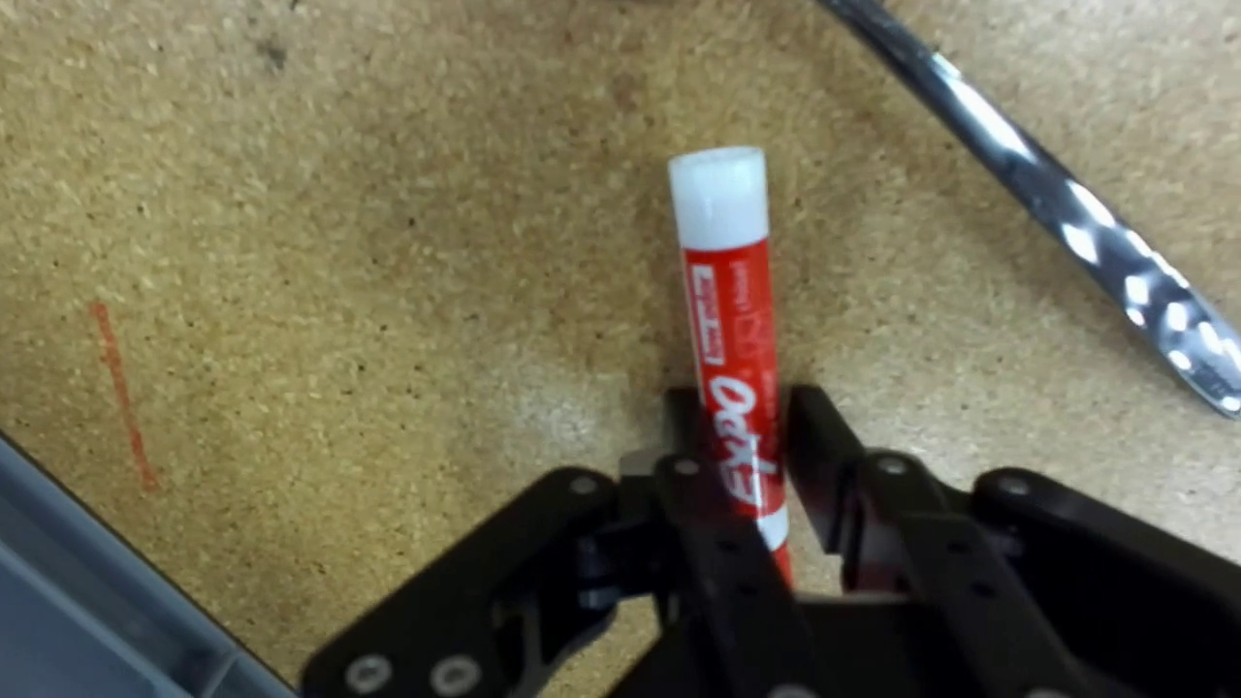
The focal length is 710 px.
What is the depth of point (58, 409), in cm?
17.3
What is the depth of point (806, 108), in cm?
14.5
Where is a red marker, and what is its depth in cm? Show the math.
Pixel: (728, 320)
Edges: (696, 369), (776, 364)
Span in pixels = sqrt((776 - 696)**2 + (369 - 364)**2) = 80 px
True span ~ 1.7 cm
Distance from the camera = focal length * true span / span in pixels = 710 * 1.7 / 80 = 15.1 cm
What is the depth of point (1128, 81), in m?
0.142
